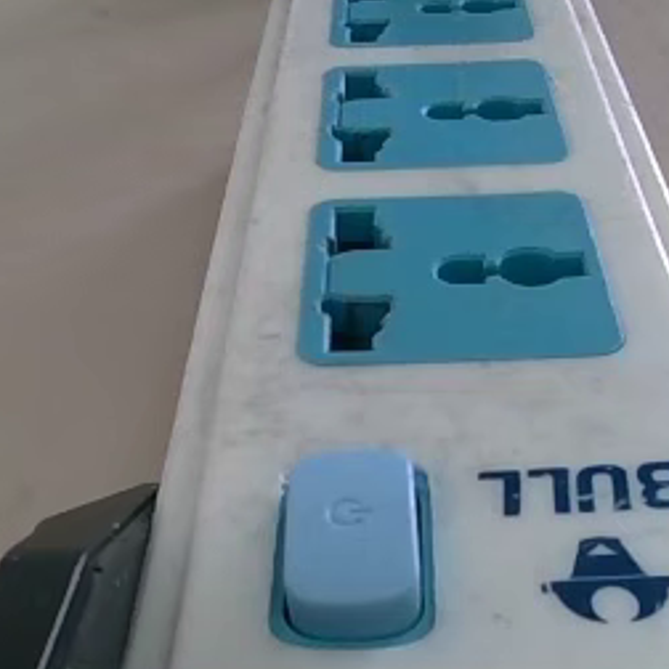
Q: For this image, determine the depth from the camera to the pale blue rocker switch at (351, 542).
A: roughly 8.3 centimetres
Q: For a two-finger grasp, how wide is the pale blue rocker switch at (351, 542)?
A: roughly 1.2 centimetres
